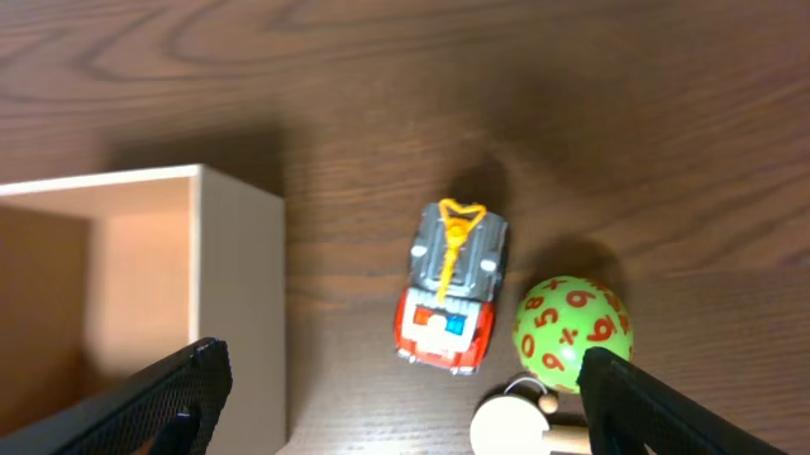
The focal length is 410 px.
Q1. If I rotate the picture 270 degrees clockwise, is the gripper below or above the white disc?
A1. below

Q2. Should a centred tool travel away from or towards the right side of the frame to grab the green ball?
A2. towards

Q3. Someone directly behind the camera, looking where it looks, wants to face the green ball. Should they turn left or right?
A3. right

Q4. To back off from the white disc, should the gripper head left or right in the camera's view?
A4. left

